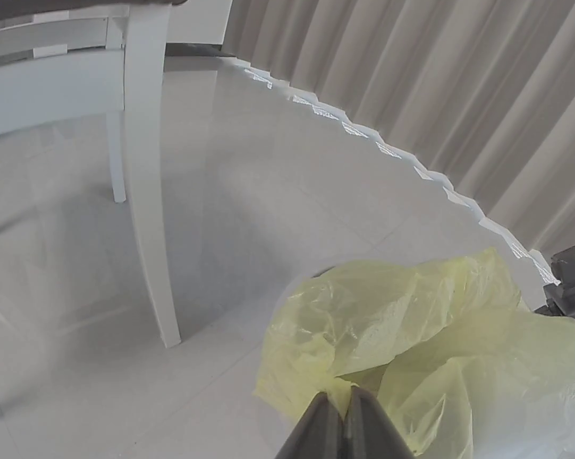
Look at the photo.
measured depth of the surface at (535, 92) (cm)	74.1
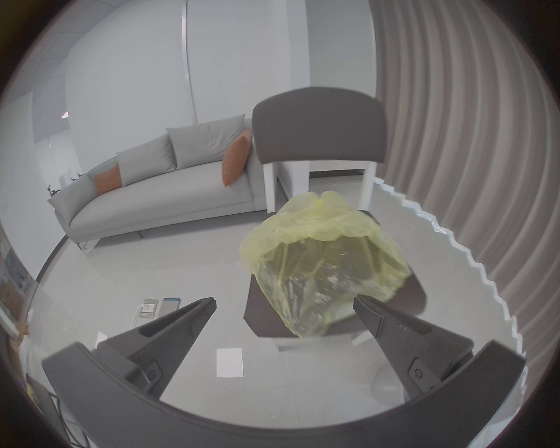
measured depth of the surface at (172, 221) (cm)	101.0
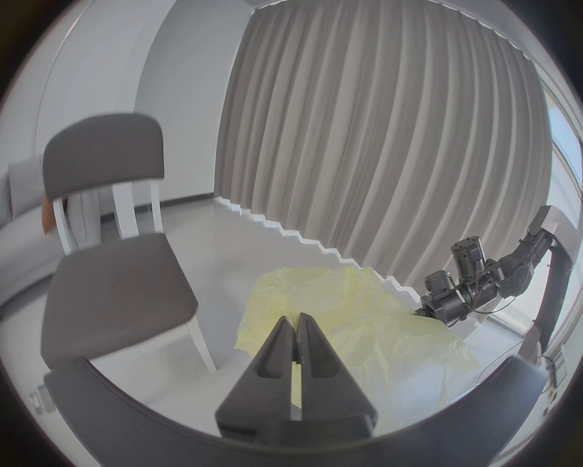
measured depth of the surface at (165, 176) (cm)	135.6
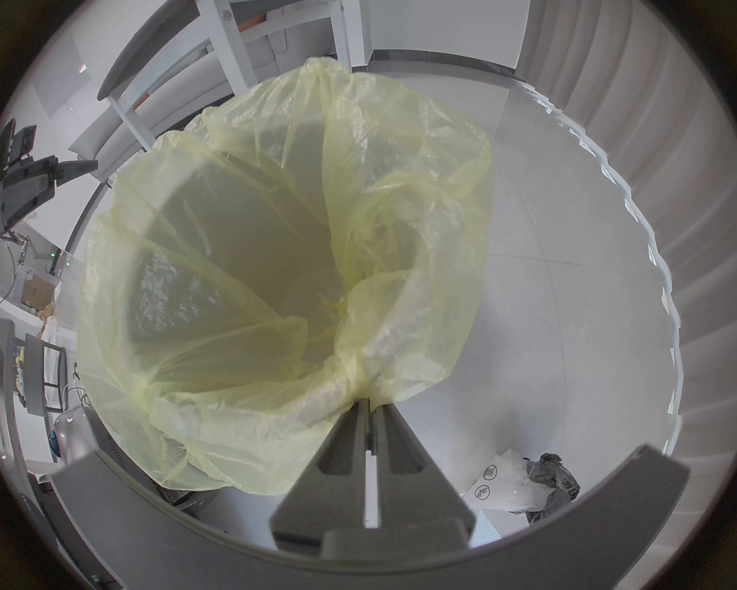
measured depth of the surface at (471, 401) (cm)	25.3
